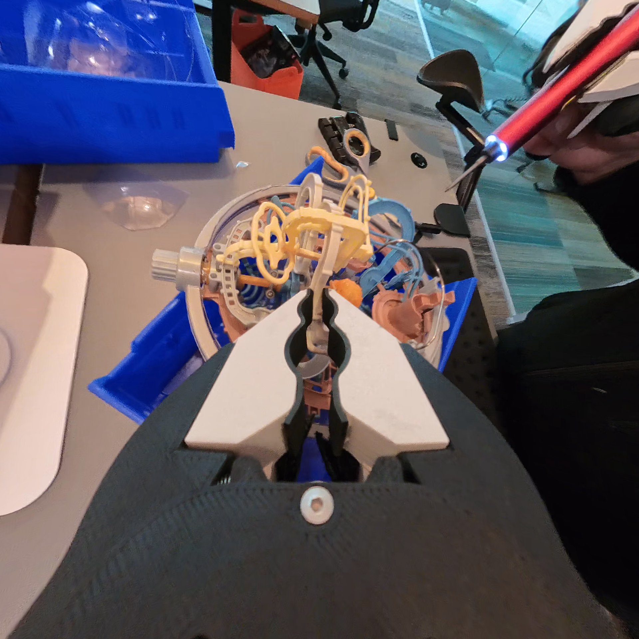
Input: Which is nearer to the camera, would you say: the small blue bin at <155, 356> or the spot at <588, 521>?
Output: the small blue bin at <155, 356>
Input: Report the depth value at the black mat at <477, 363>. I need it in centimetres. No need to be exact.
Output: about 36cm
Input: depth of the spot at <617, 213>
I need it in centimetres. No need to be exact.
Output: about 32cm
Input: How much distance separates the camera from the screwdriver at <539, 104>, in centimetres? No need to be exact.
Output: about 17cm
